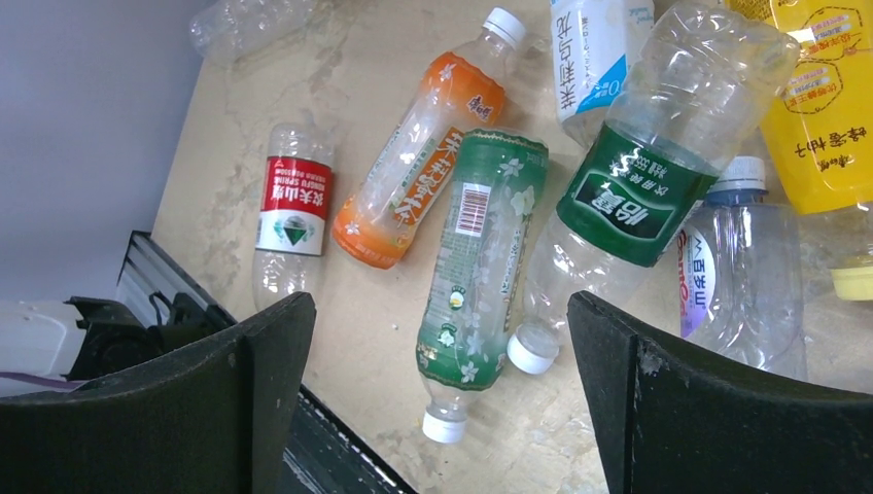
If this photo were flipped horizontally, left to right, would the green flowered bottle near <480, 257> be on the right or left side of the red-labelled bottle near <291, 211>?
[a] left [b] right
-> a
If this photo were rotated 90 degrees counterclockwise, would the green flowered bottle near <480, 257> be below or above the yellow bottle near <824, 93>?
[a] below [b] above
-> a
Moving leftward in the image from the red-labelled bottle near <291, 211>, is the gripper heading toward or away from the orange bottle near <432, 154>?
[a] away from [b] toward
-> a
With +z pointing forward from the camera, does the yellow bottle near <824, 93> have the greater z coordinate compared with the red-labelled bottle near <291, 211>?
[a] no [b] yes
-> a
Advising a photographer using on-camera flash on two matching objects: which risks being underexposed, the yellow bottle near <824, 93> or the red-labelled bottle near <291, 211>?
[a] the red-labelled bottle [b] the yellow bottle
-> a
